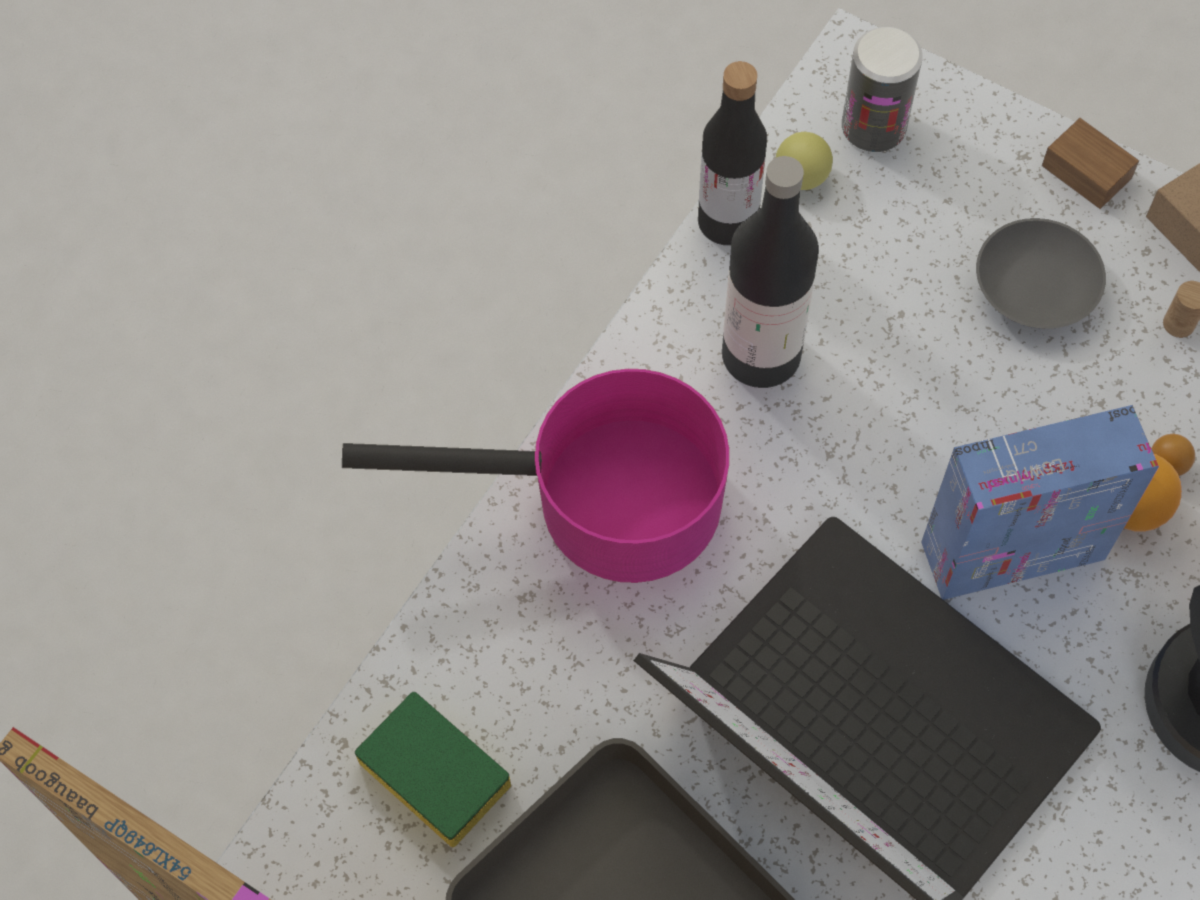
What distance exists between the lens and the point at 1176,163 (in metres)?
3.002

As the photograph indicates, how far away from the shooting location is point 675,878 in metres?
1.588

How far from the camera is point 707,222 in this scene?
1845 millimetres

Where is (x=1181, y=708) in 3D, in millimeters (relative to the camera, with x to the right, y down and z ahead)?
(493, 219, 1614)

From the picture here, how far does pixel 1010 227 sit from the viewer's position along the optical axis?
1840mm

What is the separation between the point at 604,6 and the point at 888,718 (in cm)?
181.4

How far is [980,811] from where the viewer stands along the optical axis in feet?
5.247

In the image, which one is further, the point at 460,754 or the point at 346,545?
the point at 346,545

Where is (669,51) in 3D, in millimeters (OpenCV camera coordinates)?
(114, -651, 3112)

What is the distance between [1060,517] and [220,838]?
1.388m

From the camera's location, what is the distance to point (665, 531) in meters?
1.726

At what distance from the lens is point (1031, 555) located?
1.651 metres

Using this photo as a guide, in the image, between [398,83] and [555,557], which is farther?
[398,83]

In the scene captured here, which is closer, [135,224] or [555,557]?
[555,557]

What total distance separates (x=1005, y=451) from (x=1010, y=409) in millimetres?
245

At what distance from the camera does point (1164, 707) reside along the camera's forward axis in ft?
5.296

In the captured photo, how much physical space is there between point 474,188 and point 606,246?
0.235 metres
